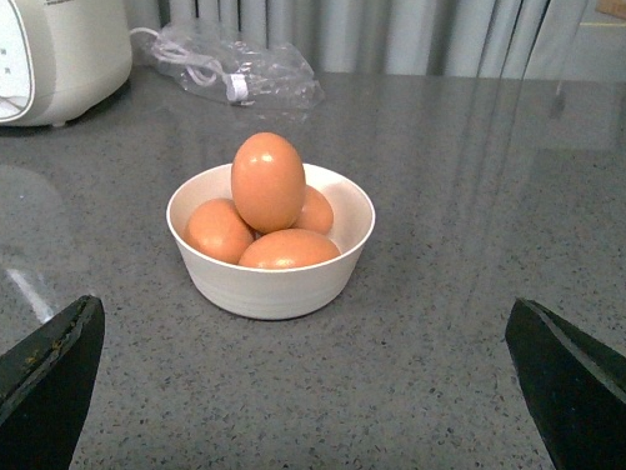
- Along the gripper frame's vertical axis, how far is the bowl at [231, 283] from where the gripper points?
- 0.091 meters down.
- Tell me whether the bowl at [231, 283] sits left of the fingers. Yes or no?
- Yes.
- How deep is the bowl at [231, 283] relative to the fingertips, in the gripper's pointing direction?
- 0.121 meters.
